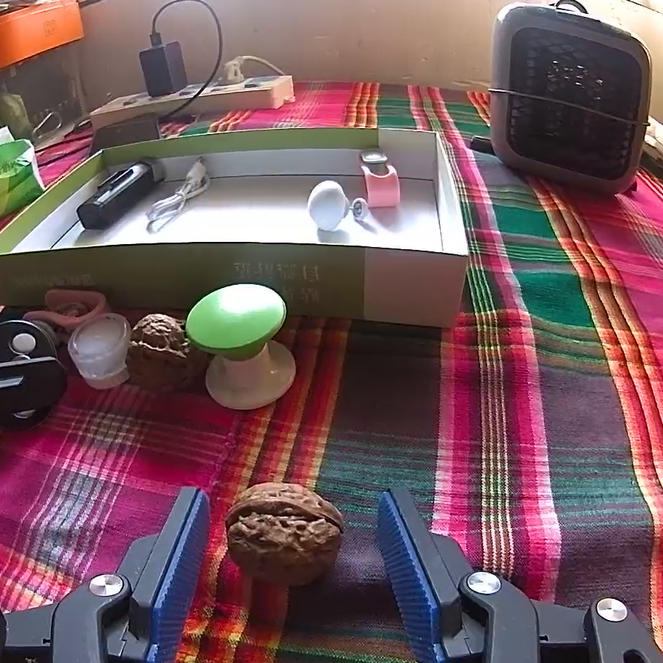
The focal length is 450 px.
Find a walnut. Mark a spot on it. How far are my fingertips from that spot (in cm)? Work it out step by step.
Where the fingertips would meet: pixel (293, 508), depth ~ 12.9 cm
Walnut: pixel (283, 532), depth ~ 10.3 cm
Ahead = object depth - fingertip depth = 10.3 - 12.9 = -2.6 cm
Right of the fingertips ~ -0.2 cm
Down from the fingertips ~ -0.1 cm
Total distance = sqrt(ahead**2 + right**2 + down**2) = sqrt((-2.6)**2 + (-0.2)**2 + (-0.1)**2) = 2.6 cm
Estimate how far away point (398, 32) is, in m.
0.444
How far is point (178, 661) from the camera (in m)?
0.102
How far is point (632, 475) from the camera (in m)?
0.120
